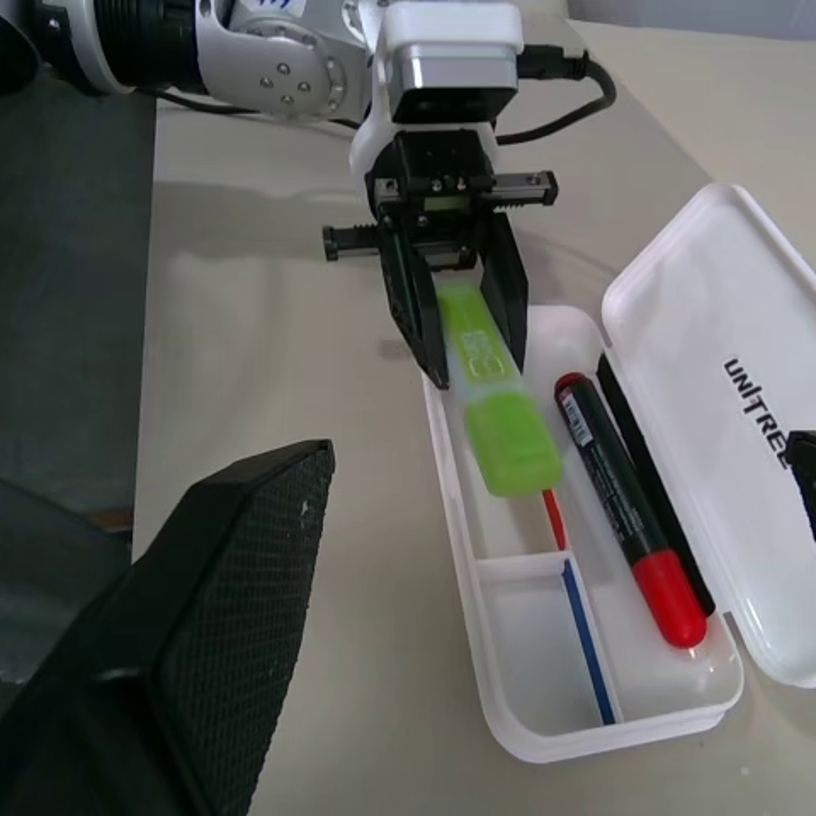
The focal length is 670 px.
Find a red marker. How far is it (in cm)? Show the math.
Pixel: (629, 510)
Edge pixels: (561, 379), (697, 645)
Size in the image = √((697 − 561)² + (645 − 379)²) = 299 px
True size ≈ 12.8 cm
Depth = focal length × true size ÷ size in the image = 670 × 12.8 ÷ 299 = 28.7 cm
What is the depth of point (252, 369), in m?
0.303
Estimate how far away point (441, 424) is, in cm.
28.9
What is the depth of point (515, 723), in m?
0.211
